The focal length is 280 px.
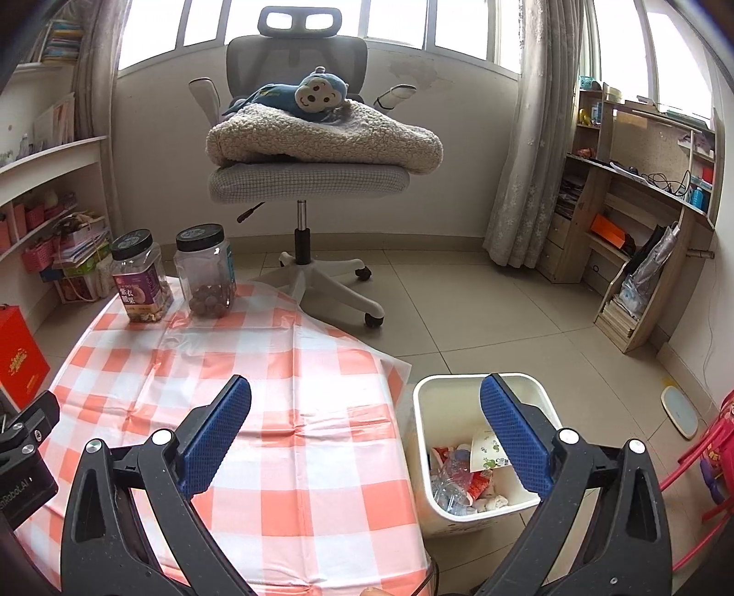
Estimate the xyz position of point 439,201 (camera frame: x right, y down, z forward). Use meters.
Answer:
(0.378, -0.515, 1.382)

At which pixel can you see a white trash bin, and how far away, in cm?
(422, 452), 29.9 cm

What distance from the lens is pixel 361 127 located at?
1.762 ft

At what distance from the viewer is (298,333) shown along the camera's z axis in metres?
0.460

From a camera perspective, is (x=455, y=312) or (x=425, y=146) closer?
(x=425, y=146)

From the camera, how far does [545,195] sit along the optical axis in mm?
1146

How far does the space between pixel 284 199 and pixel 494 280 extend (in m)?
1.094

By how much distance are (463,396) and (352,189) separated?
17.99 inches

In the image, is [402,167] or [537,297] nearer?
[402,167]

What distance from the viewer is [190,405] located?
31.9cm

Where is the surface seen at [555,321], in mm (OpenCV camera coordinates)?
(813, 92, 1028)

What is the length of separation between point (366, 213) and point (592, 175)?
124.3 centimetres

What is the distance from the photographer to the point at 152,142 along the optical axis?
87.4 cm

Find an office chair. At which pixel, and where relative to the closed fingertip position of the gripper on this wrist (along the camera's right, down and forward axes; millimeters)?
(306, 182), offset (-122, -269, 388)

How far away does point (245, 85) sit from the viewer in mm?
681

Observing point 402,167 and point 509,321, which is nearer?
point 402,167

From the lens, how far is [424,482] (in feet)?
0.866

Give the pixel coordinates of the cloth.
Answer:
[257, 390]

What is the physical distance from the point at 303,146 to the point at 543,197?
1.221 metres

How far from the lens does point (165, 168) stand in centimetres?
96.8
